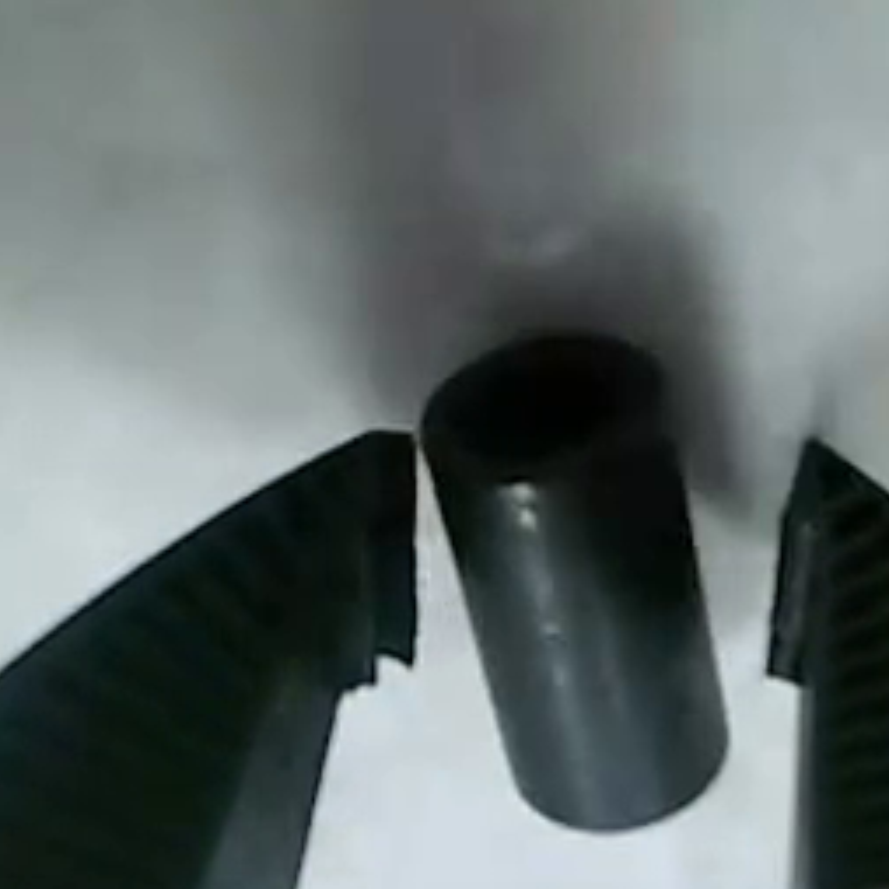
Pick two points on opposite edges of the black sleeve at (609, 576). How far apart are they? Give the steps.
Actual span ~ 1.8 cm
Endpoints: (469, 612), (697, 555)
Apparent span = sqrt((697 - 469)**2 + (612 - 555)**2) = 235 px
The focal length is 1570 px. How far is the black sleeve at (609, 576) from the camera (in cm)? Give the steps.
Depth = focal length * actual span / apparent span = 1570 * 1.8 / 235 = 12.0 cm
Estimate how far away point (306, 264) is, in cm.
11.4
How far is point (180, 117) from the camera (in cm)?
10.9
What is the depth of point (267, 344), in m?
0.12
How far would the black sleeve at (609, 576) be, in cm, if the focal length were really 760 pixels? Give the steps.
Depth = focal length * actual span / apparent span = 760 * 1.8 / 235 = 5.8 cm
